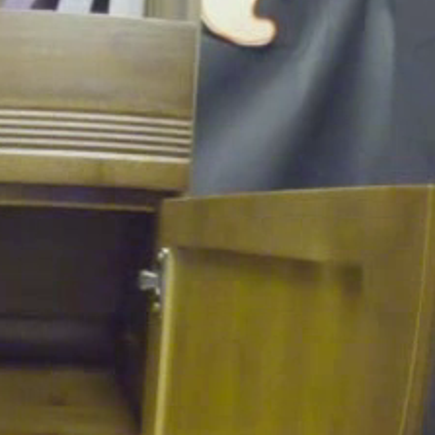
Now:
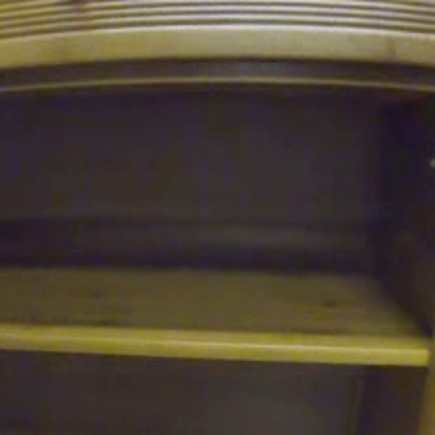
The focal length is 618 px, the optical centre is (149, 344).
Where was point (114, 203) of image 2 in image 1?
out of view
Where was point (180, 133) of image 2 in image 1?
out of view
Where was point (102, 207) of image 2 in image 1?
out of view
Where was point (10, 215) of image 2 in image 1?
out of view
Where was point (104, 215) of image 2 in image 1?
out of view
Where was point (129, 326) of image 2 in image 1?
out of view
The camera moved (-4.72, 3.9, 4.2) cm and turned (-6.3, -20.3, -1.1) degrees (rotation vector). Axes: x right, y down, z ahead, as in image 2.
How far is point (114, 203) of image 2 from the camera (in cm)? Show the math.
Same point in image 1: out of view, so can't triangulate
Estimated depth ≈ 77.1 cm
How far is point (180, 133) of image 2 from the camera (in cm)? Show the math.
Same point in image 1: out of view, so can't triangulate
Estimated depth ≈ 73.1 cm
